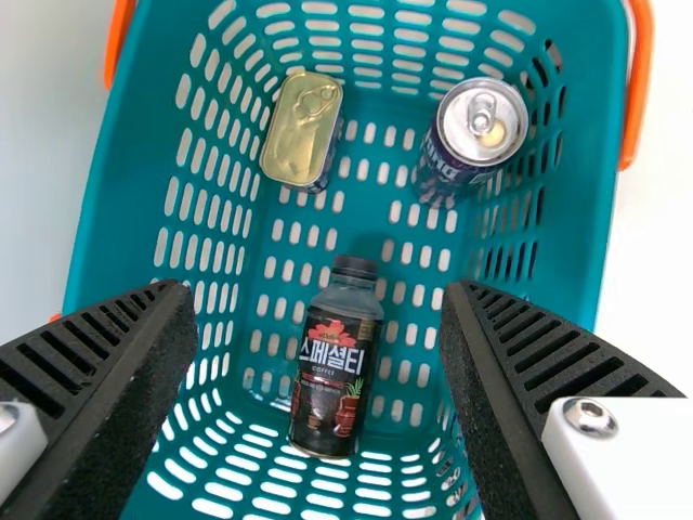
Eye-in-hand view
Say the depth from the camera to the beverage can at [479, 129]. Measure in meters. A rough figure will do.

The depth is 0.25 m.

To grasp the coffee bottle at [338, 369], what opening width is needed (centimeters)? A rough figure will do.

Best guess: 6 cm.

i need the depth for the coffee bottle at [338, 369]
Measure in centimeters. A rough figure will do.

33 cm from the camera.

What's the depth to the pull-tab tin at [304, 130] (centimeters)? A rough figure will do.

I'd estimate 37 cm.

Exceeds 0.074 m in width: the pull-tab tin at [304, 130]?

No

